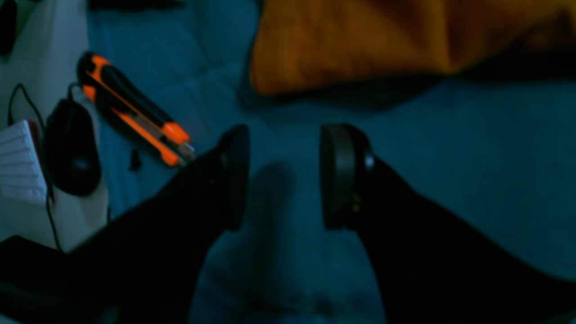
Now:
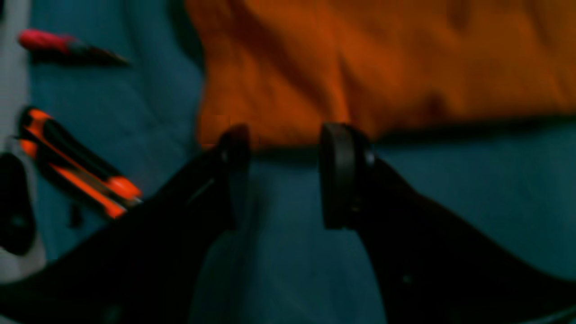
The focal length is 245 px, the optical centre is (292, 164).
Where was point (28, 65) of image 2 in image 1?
[87, 11]
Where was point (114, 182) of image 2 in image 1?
[168, 128]
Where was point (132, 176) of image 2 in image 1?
[184, 122]
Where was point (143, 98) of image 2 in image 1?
[196, 39]
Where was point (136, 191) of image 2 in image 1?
[187, 137]
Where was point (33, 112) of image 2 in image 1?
[95, 59]
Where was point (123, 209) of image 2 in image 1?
[176, 156]
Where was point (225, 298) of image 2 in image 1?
[273, 248]
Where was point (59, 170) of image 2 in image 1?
[120, 114]
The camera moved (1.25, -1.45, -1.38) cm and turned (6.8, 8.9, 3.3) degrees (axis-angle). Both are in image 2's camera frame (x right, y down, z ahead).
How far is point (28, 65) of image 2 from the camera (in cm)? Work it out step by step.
Same point in image 1: (87, 11)
Lens distortion: too large to triangulate
Estimated depth: about 23.1 cm
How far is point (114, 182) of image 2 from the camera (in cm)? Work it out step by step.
Same point in image 1: (168, 128)
Lens distortion: small
Without the rotation = (168, 128) rotated by (-6.8, -8.9, -3.3) degrees = (116, 164)
Parallax in y = 164 - 182 = -18 px
Pixels from centre = 164 - 164 = 0 px
Depth = (focal length * move down - pixels from centre * move ahead) / parallax = (245 * (-1.45) - 0 * (-1.38)) / (-18) = (-355.25 - 0) / (-18) = -355.25 / (-18) = 19.7 cm
